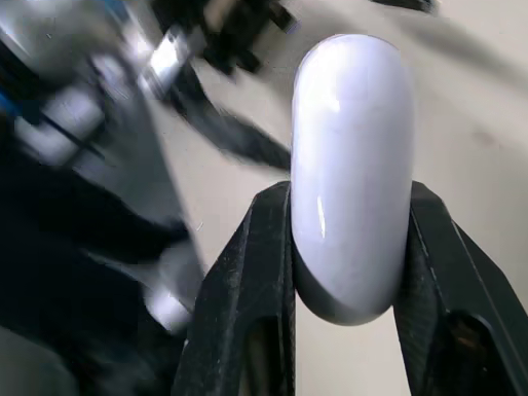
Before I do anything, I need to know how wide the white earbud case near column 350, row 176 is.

2.1 cm

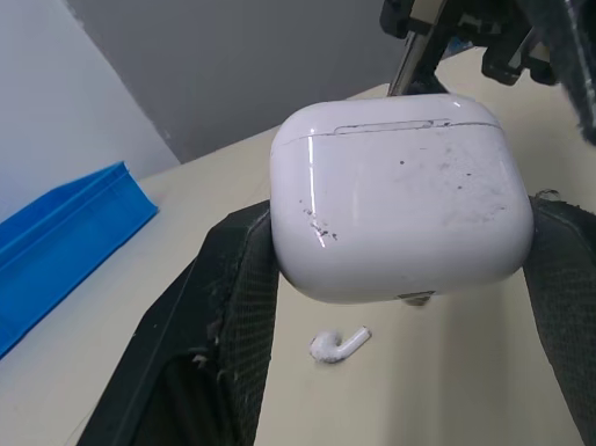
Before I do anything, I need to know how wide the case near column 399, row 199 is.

4.9 cm

